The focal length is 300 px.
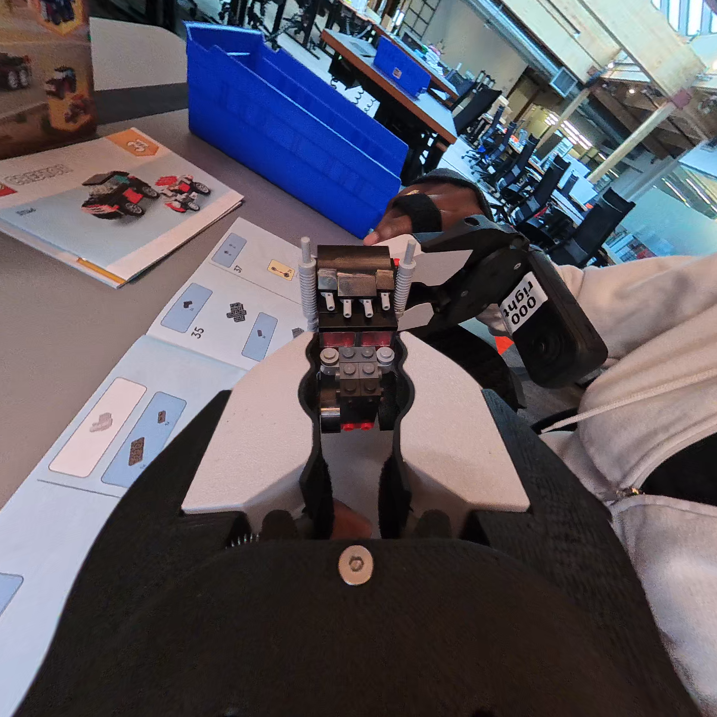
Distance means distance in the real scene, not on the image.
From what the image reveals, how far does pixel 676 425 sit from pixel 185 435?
35.5 centimetres

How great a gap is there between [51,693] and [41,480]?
0.150 meters

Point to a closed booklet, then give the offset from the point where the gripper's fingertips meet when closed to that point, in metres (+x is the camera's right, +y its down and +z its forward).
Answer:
(108, 209), offset (-0.209, -0.115, 0.109)

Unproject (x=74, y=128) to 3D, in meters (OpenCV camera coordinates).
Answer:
(-0.261, -0.211, 0.276)

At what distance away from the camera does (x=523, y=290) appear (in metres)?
0.220

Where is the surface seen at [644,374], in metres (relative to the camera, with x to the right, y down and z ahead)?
(0.274, 0.015, 0.288)

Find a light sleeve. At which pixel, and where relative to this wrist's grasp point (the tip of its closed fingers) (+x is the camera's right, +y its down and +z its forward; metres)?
(646, 306), offset (0.308, -0.046, 0.178)

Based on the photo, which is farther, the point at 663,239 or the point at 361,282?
the point at 663,239

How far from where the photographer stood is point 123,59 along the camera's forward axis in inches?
16.33

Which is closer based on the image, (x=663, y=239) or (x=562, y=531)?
(x=562, y=531)

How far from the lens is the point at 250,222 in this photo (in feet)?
1.130

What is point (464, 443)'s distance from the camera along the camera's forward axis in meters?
0.075

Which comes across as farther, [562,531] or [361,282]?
[361,282]

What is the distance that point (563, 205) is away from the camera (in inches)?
125.00

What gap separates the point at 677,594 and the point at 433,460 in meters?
0.283

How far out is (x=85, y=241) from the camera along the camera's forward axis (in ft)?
0.734

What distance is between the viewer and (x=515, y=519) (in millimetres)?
60

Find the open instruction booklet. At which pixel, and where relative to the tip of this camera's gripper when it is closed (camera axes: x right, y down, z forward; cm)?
[217, 310], offset (-11.6, -3.0, 10.5)

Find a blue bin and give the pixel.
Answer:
(286, 132)

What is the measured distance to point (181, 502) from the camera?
0.063 m

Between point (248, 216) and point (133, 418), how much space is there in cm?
26.3
